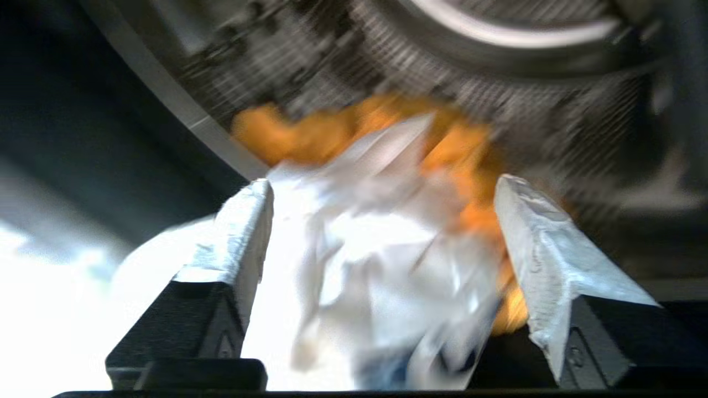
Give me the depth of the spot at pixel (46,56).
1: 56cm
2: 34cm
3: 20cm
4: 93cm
3
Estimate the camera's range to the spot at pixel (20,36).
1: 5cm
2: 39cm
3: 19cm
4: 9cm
3
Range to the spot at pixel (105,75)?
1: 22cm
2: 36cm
1
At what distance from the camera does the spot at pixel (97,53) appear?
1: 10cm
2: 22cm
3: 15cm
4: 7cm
2
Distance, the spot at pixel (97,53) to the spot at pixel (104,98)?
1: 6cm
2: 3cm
2
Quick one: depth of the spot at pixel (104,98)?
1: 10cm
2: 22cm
2
